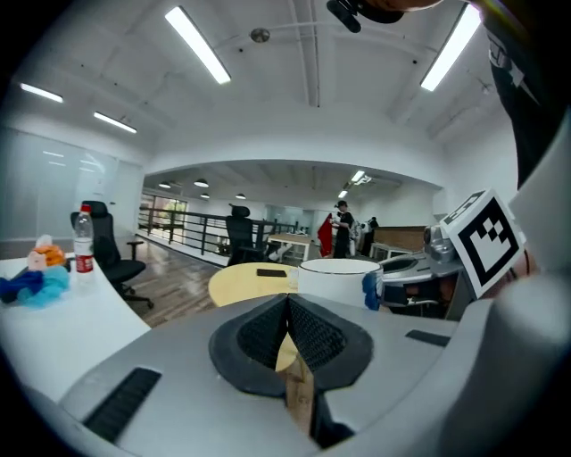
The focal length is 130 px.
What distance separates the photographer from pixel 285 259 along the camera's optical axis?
3821 mm

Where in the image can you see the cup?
(337, 278)

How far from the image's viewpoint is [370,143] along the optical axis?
79.05 inches

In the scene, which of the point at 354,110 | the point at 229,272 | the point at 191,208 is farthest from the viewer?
the point at 191,208

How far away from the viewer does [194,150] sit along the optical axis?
8.809 ft

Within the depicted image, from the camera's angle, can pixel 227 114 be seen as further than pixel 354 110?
Yes

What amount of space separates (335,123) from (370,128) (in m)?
0.685

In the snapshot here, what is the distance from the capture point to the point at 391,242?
397.0 cm

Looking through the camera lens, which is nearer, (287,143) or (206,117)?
(287,143)

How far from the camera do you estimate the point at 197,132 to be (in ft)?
8.780

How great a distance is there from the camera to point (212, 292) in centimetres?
45.2

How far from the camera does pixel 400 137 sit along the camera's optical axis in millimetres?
1879

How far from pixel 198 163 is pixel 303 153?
242.7cm

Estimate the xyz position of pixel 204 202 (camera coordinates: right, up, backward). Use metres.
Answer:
(-3.352, 1.054, -4.943)

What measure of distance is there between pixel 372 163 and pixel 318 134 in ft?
3.639

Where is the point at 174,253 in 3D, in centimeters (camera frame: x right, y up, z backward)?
(-266.4, -61.4, -261.6)

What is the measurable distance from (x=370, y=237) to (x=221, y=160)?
518.6cm

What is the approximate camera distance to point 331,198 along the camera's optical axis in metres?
5.178
